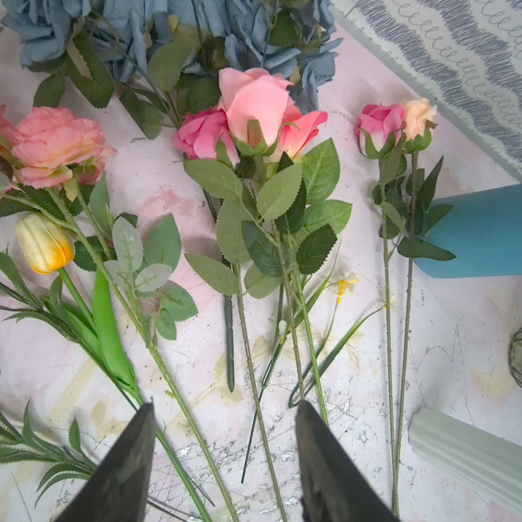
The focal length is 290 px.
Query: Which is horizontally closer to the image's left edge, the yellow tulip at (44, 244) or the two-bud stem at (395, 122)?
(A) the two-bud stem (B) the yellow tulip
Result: B
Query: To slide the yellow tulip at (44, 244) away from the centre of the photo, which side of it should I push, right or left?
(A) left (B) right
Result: B
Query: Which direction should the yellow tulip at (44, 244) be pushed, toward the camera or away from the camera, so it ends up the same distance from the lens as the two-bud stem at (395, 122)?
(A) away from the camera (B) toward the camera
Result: A
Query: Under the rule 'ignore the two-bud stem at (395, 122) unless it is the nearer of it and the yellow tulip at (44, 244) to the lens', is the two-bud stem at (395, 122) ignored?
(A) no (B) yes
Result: B
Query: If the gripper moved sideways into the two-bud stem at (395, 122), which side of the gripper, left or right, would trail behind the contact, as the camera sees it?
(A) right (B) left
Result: B
